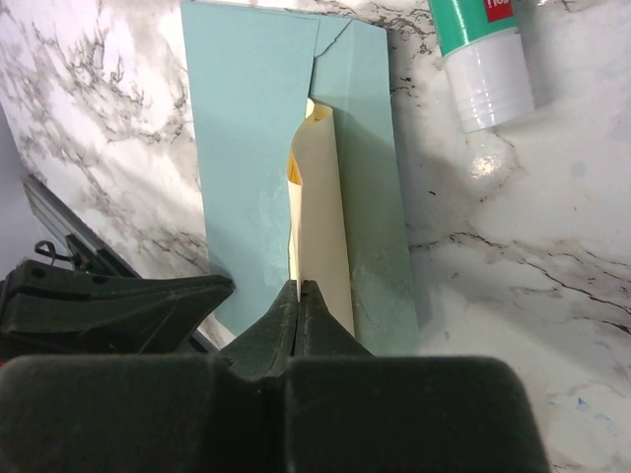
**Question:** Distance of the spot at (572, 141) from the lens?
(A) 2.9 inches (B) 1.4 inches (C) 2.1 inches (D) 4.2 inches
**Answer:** D

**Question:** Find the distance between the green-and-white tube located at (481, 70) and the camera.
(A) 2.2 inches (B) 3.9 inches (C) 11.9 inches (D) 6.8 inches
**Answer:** B

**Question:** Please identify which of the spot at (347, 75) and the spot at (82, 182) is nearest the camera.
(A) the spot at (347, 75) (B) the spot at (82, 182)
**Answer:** A

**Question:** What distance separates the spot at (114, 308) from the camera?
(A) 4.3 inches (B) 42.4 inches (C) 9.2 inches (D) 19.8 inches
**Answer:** C

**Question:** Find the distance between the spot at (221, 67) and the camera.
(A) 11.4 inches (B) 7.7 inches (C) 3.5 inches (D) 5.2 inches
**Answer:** B

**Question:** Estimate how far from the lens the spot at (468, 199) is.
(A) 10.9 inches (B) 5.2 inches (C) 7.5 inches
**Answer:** B

